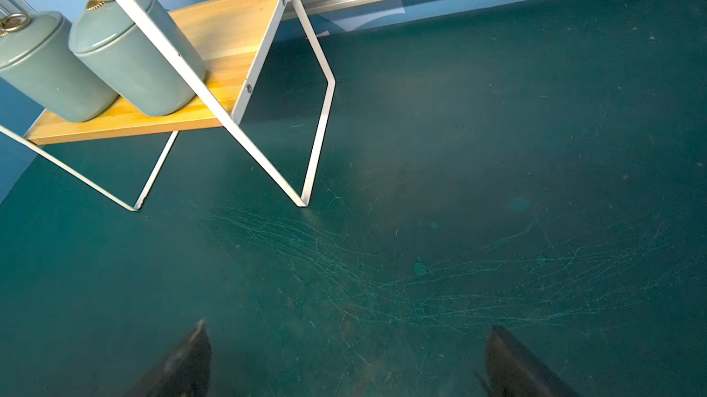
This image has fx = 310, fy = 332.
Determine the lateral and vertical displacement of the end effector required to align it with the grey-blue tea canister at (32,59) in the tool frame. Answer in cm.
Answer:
Go 28.6 centimeters to the left and 4.9 centimeters up.
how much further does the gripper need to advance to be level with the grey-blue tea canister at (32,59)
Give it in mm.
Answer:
236 millimeters ahead.
